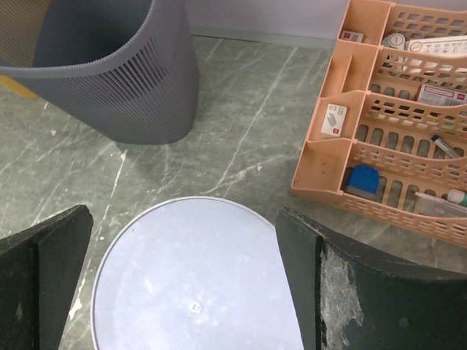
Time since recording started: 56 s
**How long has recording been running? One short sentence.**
Recording has been running for 56 seconds.

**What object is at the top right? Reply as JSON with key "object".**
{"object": "orange plastic organizer tray"}

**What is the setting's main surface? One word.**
Floor

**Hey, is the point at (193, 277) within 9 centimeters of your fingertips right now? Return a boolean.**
false

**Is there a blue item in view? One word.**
Yes

